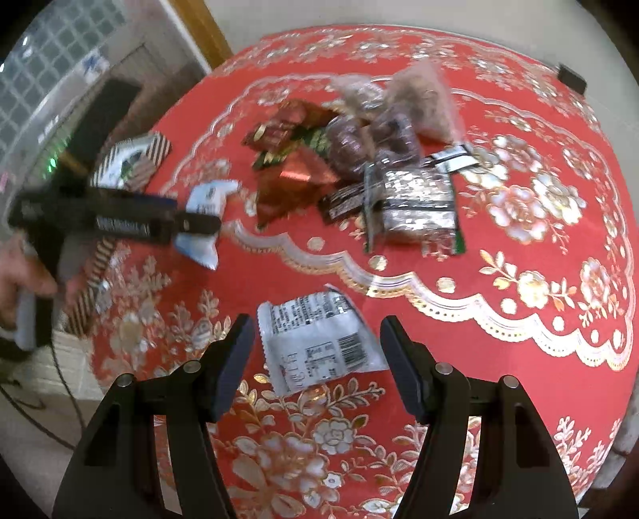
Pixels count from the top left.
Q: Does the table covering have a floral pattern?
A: yes, it does
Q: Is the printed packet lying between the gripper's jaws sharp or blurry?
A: sharp
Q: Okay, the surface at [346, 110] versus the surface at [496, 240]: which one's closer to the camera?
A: The surface at [496, 240].
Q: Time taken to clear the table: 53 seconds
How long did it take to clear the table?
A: 53 seconds
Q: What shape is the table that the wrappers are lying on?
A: round or oval
